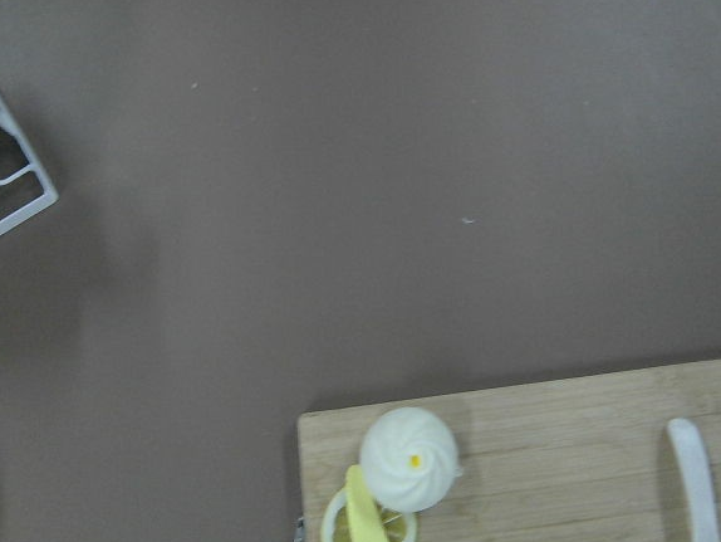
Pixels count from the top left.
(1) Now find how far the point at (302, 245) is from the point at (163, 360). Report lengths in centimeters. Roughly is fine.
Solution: 12 cm.
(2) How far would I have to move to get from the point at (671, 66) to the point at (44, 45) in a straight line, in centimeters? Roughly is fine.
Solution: 49 cm.
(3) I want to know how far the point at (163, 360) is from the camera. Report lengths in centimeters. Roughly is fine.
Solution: 40 cm.
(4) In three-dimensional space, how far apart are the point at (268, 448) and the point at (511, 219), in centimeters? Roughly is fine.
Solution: 23 cm.
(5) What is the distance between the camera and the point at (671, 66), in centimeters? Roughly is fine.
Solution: 45 cm.
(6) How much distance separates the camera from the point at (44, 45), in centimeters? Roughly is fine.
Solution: 45 cm.
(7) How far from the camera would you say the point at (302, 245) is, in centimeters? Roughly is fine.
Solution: 42 cm.
